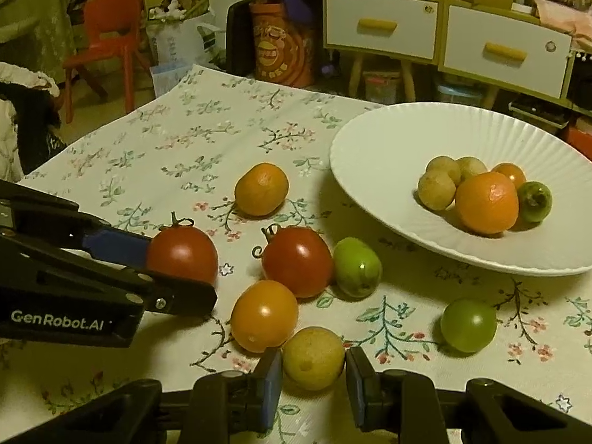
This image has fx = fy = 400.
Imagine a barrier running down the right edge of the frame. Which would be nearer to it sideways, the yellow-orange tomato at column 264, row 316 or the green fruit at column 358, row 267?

The green fruit.

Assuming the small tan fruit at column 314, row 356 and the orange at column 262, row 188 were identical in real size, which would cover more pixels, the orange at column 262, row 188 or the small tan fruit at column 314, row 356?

The small tan fruit.

